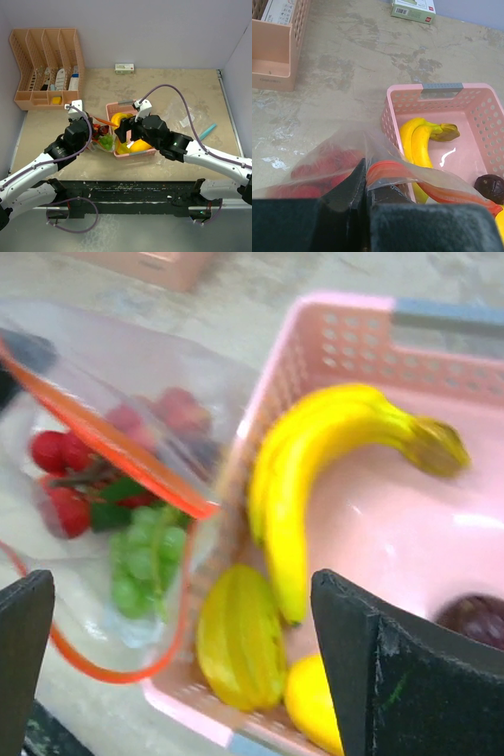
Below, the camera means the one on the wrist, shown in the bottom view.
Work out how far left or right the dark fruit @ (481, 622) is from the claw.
Right by 0.173m.
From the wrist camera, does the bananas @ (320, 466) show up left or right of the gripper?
Right.
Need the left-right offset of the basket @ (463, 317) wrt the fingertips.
Right by 0.170m.
